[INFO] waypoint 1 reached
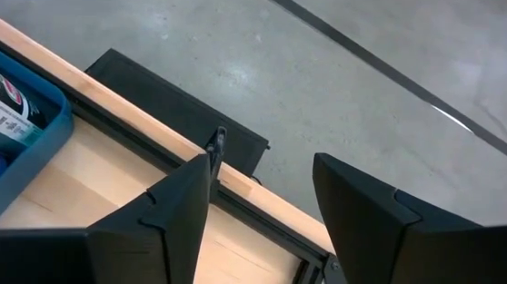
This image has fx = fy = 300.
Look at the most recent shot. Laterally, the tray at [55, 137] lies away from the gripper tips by 18.0 cm to the left.
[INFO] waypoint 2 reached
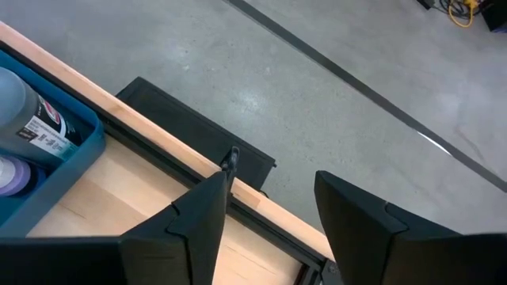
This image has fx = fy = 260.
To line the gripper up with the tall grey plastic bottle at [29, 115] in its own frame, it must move 0.8 cm up.
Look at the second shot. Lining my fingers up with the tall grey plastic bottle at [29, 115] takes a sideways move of 17.0 cm to the left.
